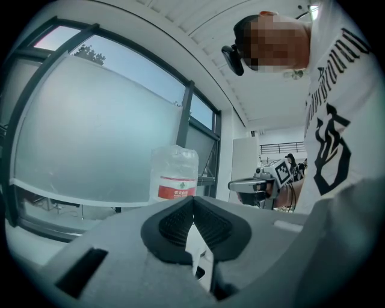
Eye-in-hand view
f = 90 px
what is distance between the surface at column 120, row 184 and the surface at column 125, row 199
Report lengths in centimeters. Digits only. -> 15.3
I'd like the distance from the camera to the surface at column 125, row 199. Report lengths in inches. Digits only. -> 26.2
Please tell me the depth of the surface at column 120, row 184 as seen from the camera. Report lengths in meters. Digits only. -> 0.650
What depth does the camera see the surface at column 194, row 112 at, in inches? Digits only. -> 56.2
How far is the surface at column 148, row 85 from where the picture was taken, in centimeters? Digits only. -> 85.3
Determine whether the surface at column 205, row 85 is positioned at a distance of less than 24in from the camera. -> nope
